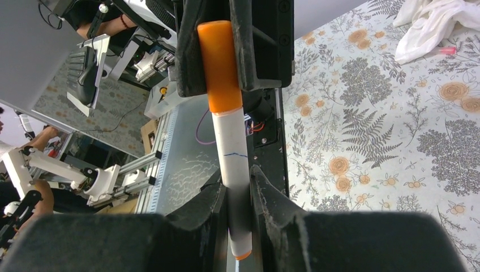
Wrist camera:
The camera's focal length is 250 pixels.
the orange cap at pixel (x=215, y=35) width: 1 centimetre
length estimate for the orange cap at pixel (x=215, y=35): 3 centimetres
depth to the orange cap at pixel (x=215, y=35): 8 centimetres
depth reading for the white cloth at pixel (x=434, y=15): 46 centimetres
